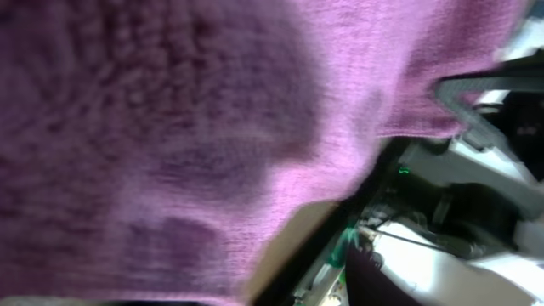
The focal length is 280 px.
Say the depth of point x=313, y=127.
12.5 centimeters
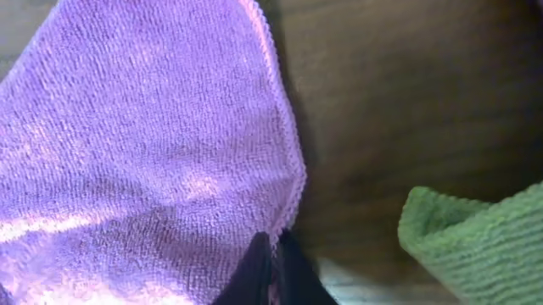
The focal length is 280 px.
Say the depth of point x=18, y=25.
15.4 centimeters
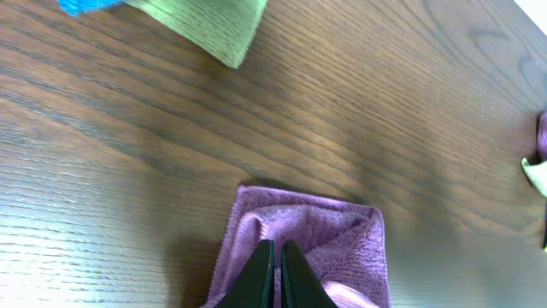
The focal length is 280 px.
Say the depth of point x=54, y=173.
14.5 centimeters
